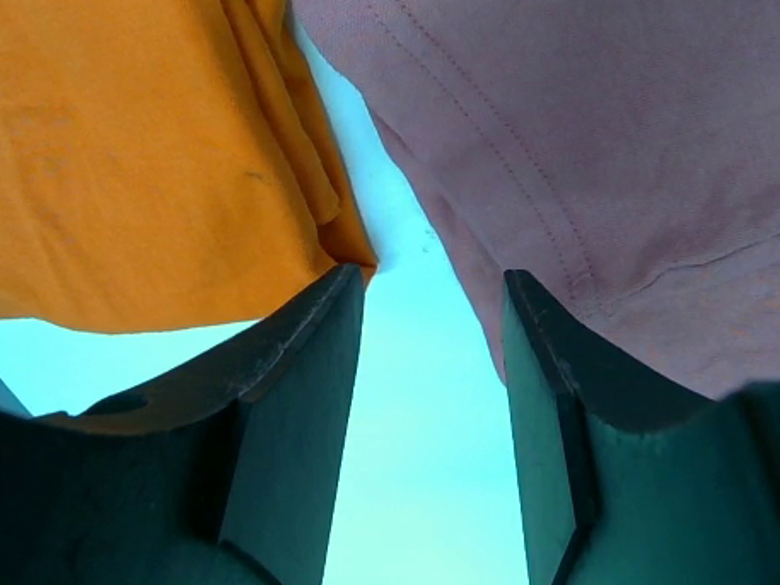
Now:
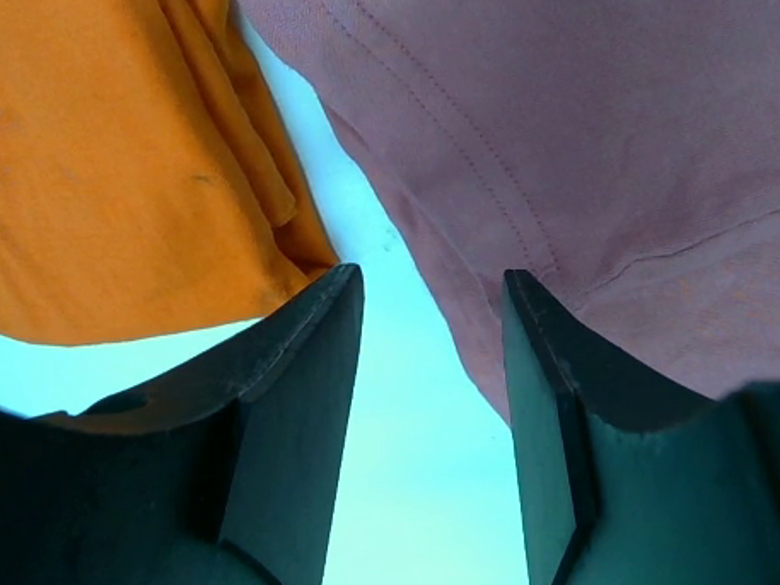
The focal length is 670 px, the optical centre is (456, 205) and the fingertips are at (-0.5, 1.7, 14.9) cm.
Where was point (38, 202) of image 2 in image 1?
[90, 193]
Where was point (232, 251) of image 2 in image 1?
[277, 247]
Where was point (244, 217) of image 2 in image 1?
[292, 214]
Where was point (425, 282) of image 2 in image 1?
[461, 285]
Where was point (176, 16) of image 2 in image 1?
[237, 18]
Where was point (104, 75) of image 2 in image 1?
[165, 73]
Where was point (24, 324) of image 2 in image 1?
[69, 311]
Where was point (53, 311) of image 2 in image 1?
[99, 299]
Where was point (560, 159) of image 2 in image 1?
[598, 169]
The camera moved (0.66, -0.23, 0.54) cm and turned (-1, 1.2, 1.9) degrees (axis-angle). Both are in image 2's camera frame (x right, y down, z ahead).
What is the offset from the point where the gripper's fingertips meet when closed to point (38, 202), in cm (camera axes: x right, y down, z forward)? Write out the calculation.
In image 1: (90, 193)
Lens distortion: small
With the camera's turn undone = (90, 193) rotated by (1, -1.2, -1.9) degrees = (71, 194)
Parallax in x = 71 − 38 = 33 px
Pixels from centre = 71 − 456 = -385 px
Depth = (focal length × move right − pixels from centre × move ahead) / parallax = (670 × 0.66 − (-385) × 0.54) / 33 = (442.2 − (-207.9)) / 33 = 650.1 / 33 = 19.7 cm
Right of the camera ≈ -12.5 cm
Down from the camera ≈ -0.1 cm
Offset = (right, down, depth) − fingertips = (-12.5, -0.1, 19.7) − (-0.5, 1.7, 14.9) = (-12.0, -1.8, 4.8) cm
Between the fingers? no
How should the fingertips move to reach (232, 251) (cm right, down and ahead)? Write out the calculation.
In image 1: (277, 247)
Lens distortion: small
With the camera's turn undone = (277, 247) rotated by (1, -1.2, -1.9) degrees = (263, 242)
Parallax in x = 263 − 232 = 31 px
Pixels from centre = 263 − 456 = -193 px
Depth = (focal length × move right − pixels from centre × move ahead) / parallax = (670 × 0.66 − (-193) × 0.54) / 31 = (442.2 − (-104.22)) / 31 = 546.42 / 31 = 17.6 cm
Right of the camera = (x − centre x) × depth / focal length = (232 − 456) × 17.6 / 670 = -5.9 cm
Down from the camera = (y − centre y) × depth / focal length = (251 − 205) × 17.6 / 670 = 1.2 cm
Offset = (right, down, depth) − fingertips = (-5.9, 1.2, 17.6) − (-0.5, 1.7, 14.9) = (-5.4, -0.5, 2.7) cm
Between the fingers? no
